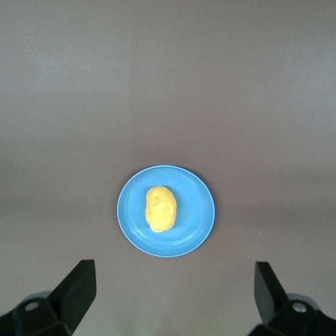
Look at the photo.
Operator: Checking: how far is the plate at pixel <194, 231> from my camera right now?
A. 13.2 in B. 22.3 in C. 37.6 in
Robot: B.
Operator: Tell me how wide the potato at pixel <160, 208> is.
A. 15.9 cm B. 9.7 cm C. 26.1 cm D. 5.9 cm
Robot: D.
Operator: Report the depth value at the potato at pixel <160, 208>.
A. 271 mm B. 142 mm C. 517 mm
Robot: C.
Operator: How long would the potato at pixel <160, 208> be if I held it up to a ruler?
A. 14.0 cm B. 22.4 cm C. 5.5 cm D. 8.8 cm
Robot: D.
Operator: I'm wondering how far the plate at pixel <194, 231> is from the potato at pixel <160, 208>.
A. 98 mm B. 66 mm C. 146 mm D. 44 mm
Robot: A.
